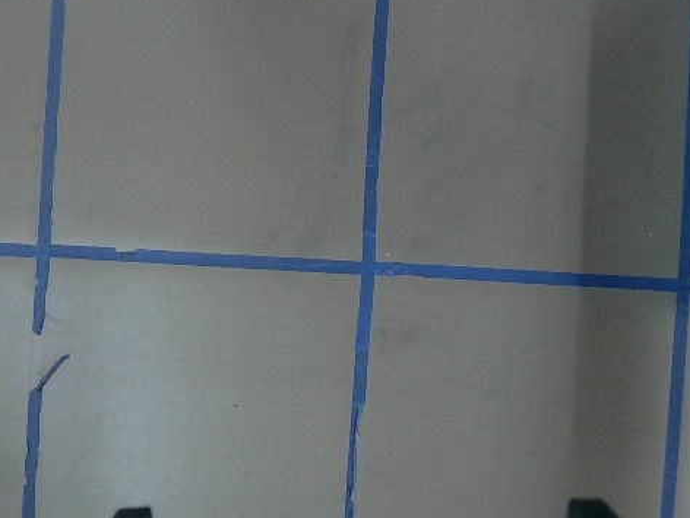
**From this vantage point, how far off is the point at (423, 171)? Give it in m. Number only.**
0.516

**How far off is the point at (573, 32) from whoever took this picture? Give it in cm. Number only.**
52.0

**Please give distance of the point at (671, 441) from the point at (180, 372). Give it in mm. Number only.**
378

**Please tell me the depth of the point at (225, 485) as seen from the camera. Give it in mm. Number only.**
510

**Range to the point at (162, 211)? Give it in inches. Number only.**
20.0

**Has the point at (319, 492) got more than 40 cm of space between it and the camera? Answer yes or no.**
yes

